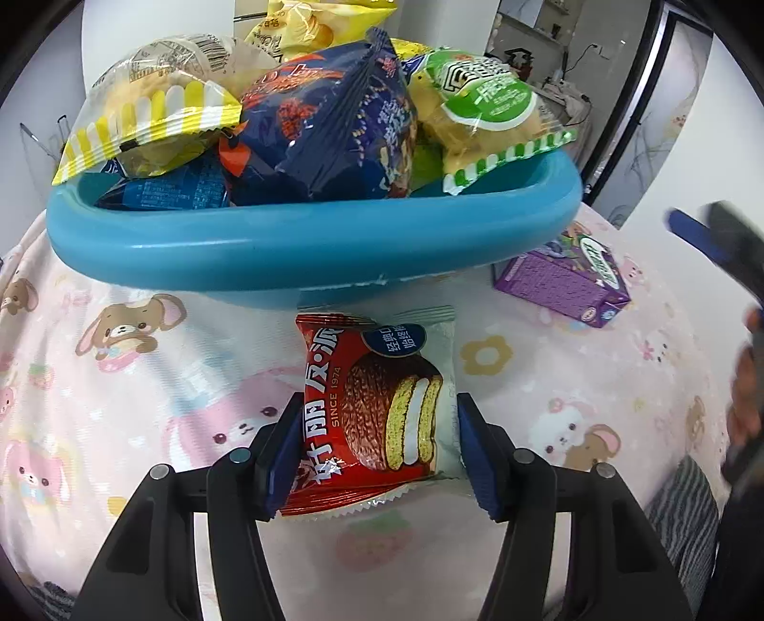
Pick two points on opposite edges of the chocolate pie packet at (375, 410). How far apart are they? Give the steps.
Real span ≈ 5.5 cm
Edges: (303, 414), (456, 406)
Span in pixels = √((456 - 303)² + (414 - 406)²) = 153 px
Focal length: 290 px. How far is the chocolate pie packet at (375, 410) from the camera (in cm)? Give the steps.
Depth = focal length × real span / span in pixels = 290 × 5.5 / 153 = 10.4 cm
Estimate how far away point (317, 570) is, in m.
0.09
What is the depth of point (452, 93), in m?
0.11
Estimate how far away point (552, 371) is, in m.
0.16
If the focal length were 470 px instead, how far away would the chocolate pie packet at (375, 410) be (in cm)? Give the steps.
Depth = focal length × real span / span in pixels = 470 × 5.5 / 153 = 16.9 cm
